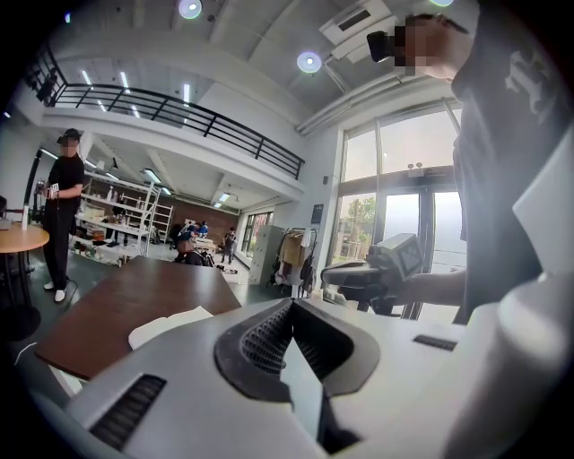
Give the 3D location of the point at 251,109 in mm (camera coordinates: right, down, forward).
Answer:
(-1048, -3312, 2937)

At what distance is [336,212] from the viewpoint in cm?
294.9

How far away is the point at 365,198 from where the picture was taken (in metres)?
2.580

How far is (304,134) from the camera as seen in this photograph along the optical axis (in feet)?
13.013

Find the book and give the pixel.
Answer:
(165, 324)

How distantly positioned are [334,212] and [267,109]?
3.565m

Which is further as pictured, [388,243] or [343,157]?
[343,157]

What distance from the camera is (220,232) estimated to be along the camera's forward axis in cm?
625.7

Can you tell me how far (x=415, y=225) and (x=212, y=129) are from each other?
14.544 feet

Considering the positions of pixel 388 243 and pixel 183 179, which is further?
pixel 183 179

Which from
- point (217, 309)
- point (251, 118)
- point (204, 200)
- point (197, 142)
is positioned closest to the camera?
point (217, 309)

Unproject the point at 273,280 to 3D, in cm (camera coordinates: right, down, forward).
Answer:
(-39.6, 120.3, 311.5)

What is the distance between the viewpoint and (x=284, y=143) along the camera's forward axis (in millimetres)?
3588

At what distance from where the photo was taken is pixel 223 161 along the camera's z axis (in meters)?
2.481

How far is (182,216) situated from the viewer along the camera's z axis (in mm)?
5653

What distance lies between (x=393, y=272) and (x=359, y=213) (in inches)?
109.92

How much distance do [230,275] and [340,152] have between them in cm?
473.8

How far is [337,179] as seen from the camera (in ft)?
9.781
